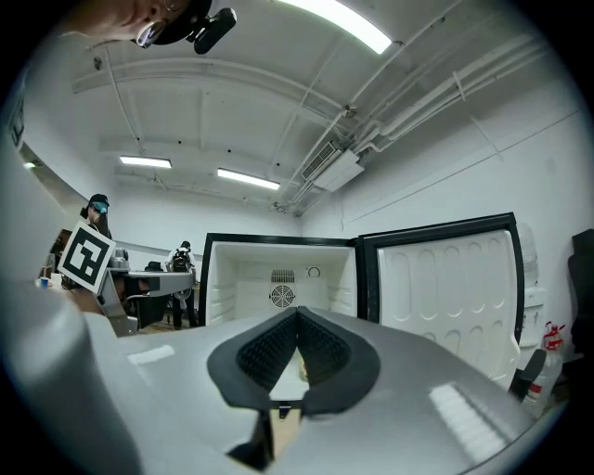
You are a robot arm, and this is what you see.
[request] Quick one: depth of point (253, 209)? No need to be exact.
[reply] 13 feet
